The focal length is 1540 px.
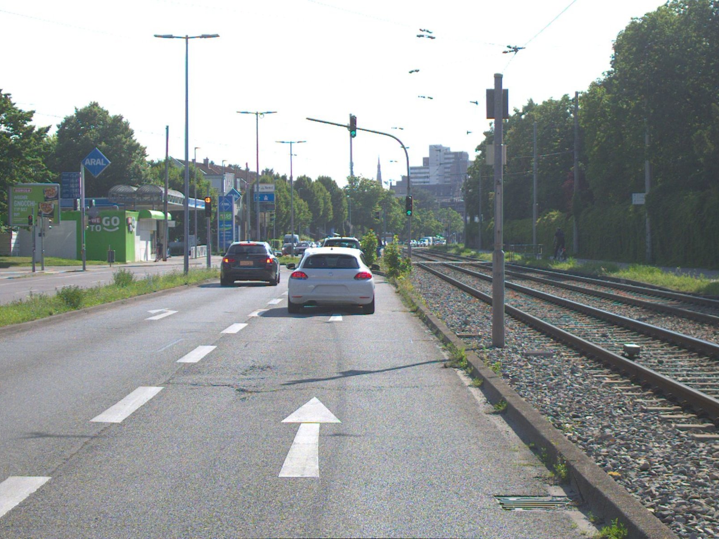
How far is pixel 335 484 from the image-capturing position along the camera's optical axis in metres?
9.77

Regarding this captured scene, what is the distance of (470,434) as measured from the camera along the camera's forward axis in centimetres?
1214

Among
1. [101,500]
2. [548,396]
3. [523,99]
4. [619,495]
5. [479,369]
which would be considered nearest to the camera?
[619,495]

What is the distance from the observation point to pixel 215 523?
842 cm

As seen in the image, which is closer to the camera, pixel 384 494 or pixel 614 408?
pixel 384 494

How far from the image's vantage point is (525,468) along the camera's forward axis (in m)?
10.5

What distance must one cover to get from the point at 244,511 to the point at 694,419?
5.21m

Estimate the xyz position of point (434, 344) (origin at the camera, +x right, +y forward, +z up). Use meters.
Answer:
(1.07, 21.81, -1.05)

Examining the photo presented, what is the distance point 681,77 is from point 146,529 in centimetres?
6414

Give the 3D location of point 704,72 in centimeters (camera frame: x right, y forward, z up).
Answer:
(1543, 6900, 876)

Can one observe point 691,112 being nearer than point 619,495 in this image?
No

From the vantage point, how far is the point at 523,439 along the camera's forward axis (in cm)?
1197

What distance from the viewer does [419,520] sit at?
857cm

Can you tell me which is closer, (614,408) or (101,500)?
(101,500)

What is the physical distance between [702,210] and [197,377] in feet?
167

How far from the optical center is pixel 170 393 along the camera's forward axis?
596 inches

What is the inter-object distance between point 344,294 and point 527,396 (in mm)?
16727

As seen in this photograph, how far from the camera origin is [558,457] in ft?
35.3

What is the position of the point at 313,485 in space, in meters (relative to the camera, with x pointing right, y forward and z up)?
(-0.29, 9.66, -1.35)

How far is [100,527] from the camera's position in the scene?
8.29 m

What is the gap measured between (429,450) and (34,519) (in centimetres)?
365

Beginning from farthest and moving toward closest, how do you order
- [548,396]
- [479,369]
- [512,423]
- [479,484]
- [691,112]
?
[691,112] → [479,369] → [548,396] → [512,423] → [479,484]

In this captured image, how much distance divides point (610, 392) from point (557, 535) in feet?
22.6
